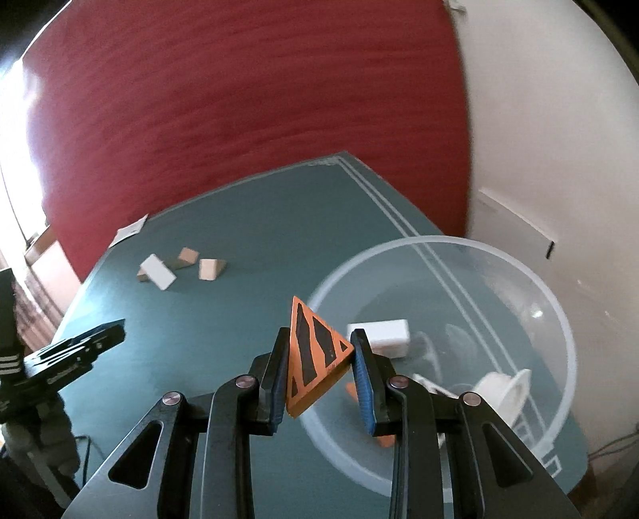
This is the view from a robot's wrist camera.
Relative to the camera, the spot at [365, 155] sits at a depth of 69.7 centimetres.
Relative to the camera, the spot at [157, 256] sits at a depth of 41.1 centimetres.
Relative to the camera, the spot at [403, 116] sits at a depth of 63.4 centimetres.
Relative to the camera, the spot at [175, 349] sits at a depth of 22.8 centimetres.
Relative to the camera, the spot at [127, 371] sits at a depth of 21.1 centimetres.
Relative to the camera, the spot at [143, 364] sits at a depth of 21.7 centimetres.
From where the picture was taken, the spot at [373, 64] is about 52.1 centimetres away.
From the spot at [403, 116] to the spot at [127, 371] it is 88.9 centimetres.
